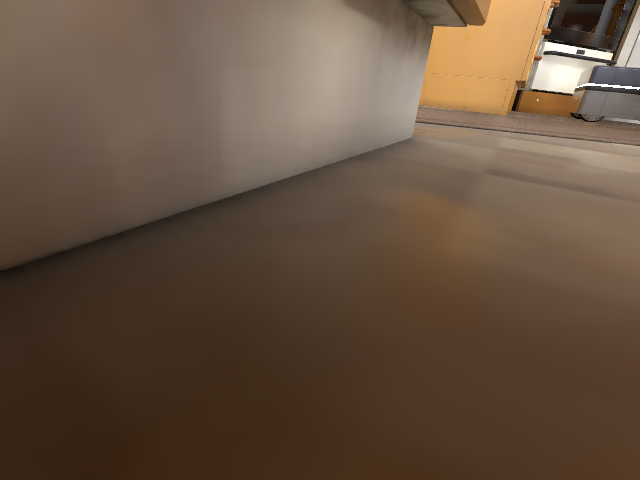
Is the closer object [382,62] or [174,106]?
[174,106]

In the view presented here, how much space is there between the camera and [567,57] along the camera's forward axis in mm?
2209

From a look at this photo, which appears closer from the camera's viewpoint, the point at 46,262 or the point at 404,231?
the point at 46,262

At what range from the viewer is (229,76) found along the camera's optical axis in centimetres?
16.8

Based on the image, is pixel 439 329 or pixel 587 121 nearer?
pixel 439 329

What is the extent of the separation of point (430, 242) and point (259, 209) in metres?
0.09

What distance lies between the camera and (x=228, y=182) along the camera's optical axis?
0.617 ft

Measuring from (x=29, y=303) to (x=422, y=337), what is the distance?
0.11 m

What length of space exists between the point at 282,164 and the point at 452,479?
0.20 metres

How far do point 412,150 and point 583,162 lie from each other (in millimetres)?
237

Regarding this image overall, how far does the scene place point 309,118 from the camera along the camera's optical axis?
24.3cm

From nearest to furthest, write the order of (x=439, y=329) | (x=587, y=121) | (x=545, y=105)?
(x=439, y=329), (x=587, y=121), (x=545, y=105)

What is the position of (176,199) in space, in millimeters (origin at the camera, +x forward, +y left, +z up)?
(160, 65, 18)

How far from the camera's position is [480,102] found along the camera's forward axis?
155.2 centimetres

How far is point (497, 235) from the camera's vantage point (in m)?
0.18

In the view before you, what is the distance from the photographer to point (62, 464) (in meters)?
0.06

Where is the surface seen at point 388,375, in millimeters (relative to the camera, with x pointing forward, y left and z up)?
(86, -17, -33)

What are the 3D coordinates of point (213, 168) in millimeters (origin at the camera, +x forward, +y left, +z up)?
(175, 53, 36)

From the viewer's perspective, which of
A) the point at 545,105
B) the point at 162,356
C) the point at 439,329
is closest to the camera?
the point at 162,356

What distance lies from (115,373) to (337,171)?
0.22 meters

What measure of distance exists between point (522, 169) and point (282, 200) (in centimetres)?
28.8

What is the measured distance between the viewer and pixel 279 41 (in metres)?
0.19

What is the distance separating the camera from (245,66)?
0.575 feet
